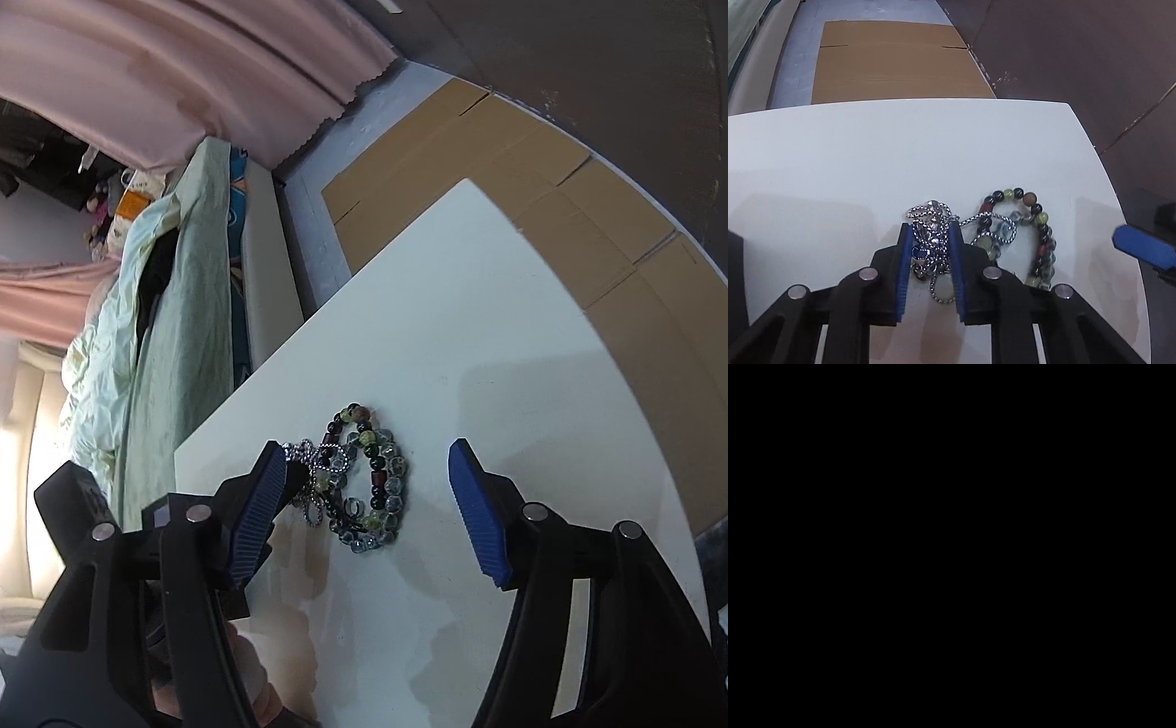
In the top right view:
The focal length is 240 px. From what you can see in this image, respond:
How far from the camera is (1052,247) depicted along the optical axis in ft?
0.482

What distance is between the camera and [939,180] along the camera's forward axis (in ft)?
0.498

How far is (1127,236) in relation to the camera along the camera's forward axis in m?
0.131

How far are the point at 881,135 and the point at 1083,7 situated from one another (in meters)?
0.688

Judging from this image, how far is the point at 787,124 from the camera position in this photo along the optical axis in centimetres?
13.2

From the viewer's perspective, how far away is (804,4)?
2.881 ft

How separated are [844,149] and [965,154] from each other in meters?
0.083

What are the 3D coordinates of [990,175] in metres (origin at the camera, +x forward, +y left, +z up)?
(0.166, -0.028, 0.004)

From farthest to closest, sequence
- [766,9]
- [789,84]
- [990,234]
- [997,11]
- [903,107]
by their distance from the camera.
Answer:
[997,11]
[789,84]
[766,9]
[903,107]
[990,234]

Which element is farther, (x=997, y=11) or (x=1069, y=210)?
(x=997, y=11)

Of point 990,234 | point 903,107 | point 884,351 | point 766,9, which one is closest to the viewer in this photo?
point 884,351

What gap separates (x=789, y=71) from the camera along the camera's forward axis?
0.668 metres

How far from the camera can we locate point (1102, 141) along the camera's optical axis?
53.0 centimetres

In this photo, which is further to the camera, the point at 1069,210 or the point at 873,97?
the point at 873,97

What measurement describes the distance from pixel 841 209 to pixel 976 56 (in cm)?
106.1

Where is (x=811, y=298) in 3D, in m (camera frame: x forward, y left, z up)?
(0.063, 0.046, -0.040)

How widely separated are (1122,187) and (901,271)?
0.610m

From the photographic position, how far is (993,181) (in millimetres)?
165

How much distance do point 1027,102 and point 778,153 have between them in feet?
0.712

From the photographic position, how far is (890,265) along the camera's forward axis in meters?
0.085

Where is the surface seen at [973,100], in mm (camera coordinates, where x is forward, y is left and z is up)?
(194, -20, 69)

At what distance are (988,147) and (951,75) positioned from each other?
2.699ft
